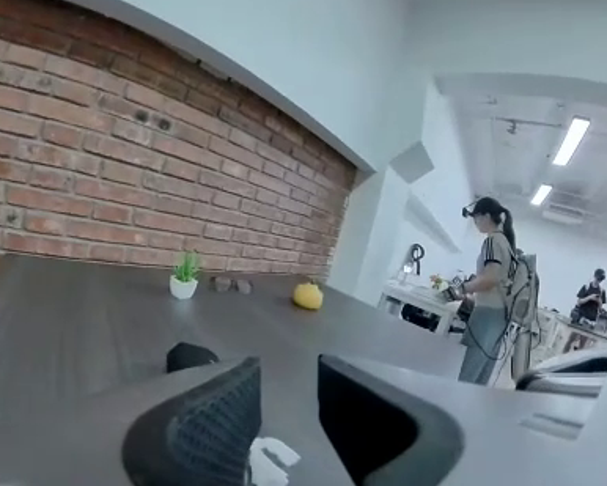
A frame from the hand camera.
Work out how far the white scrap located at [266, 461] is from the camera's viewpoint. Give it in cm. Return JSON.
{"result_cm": 19.8}
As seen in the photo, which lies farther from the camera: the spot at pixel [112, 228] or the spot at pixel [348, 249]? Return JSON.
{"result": "spot at pixel [348, 249]"}
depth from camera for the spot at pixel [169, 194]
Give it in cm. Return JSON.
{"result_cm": 66.0}
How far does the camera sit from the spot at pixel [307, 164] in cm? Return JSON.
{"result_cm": 106.9}
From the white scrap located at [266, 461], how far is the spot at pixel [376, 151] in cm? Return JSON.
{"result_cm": 136.7}
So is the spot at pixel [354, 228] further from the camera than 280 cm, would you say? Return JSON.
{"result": false}
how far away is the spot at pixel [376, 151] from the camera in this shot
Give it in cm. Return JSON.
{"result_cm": 125.3}
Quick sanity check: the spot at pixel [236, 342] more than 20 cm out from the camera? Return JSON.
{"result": true}
